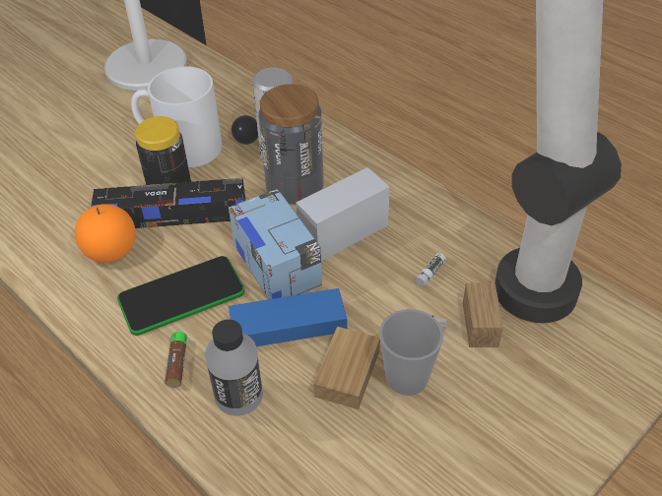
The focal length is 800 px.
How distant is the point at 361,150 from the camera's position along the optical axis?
1159mm

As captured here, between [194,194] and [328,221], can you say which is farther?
[194,194]

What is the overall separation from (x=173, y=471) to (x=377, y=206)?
1.101 metres

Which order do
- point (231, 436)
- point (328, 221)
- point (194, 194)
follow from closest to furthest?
point (231, 436) < point (328, 221) < point (194, 194)

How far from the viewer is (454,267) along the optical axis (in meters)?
1.001

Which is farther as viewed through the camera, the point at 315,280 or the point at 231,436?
the point at 315,280

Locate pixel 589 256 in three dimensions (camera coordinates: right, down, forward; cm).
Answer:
(73.0, 2.4, 228.8)

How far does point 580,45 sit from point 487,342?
1.143ft

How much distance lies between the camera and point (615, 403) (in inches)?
34.06

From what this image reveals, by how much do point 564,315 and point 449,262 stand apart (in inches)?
6.04

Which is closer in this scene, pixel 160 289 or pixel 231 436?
pixel 231 436

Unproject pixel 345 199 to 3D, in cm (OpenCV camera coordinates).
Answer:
(1.7, -6.0, 98.6)

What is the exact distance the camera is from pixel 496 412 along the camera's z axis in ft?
2.817

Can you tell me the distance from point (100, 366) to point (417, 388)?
1.178 ft

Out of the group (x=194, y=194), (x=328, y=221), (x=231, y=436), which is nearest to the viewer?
(x=231, y=436)

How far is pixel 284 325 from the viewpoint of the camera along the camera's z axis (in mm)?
909

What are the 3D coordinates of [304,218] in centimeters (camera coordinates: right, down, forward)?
(-3.2, -3.6, 98.4)

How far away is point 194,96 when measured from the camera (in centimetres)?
115.4

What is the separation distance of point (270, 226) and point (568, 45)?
40.0 centimetres

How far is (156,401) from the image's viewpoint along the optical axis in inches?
34.40

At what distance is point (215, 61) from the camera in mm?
1322

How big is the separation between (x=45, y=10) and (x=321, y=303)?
2.903ft

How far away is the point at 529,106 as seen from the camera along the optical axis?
2.763 meters
